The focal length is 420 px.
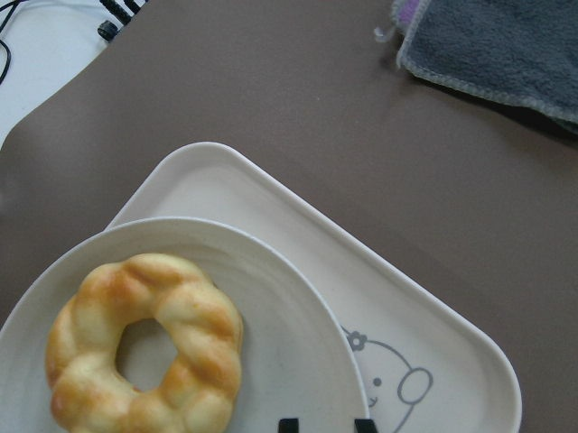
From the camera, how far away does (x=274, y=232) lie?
231 mm

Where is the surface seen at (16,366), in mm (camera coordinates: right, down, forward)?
(-134, 75, 204)

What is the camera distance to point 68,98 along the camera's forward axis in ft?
0.946

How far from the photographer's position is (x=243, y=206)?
239 mm

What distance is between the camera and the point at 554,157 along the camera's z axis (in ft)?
0.694

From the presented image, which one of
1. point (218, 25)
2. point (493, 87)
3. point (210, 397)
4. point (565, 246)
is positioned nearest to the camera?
point (210, 397)

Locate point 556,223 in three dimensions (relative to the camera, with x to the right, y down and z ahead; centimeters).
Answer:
(13.0, 0.4, 20.4)

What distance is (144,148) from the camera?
0.265m

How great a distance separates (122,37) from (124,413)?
9.54 inches

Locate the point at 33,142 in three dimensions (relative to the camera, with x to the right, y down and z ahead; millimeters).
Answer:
(-175, -50, 285)

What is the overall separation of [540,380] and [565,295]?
1.62 inches

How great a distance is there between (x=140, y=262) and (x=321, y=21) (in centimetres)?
18.1

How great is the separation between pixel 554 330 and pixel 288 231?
0.447ft

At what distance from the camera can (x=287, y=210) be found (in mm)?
233

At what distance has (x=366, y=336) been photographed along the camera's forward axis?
20.8 centimetres

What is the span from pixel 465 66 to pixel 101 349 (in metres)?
0.235

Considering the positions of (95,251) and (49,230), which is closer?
(95,251)

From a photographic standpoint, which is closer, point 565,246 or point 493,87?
point 565,246

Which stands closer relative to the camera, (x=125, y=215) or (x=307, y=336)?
(x=307, y=336)

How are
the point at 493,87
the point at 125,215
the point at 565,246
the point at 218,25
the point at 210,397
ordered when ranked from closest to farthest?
the point at 210,397 → the point at 565,246 → the point at 493,87 → the point at 125,215 → the point at 218,25

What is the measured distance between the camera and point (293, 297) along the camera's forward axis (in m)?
0.197

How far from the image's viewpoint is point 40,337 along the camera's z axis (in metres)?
0.209

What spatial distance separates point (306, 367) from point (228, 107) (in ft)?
0.521
